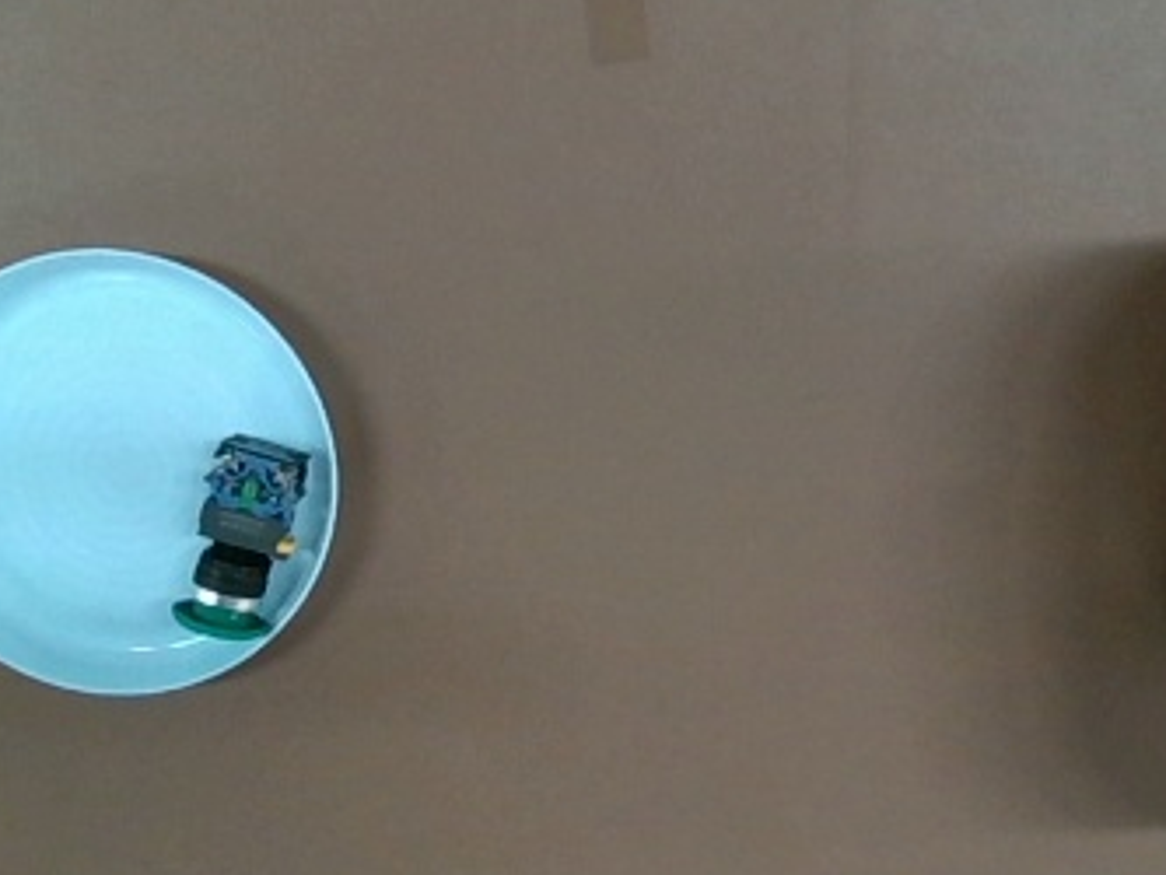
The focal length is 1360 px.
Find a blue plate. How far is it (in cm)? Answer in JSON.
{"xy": [22, 481], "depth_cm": 56.8}
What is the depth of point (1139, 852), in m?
0.598
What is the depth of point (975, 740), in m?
0.589
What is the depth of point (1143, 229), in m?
0.554
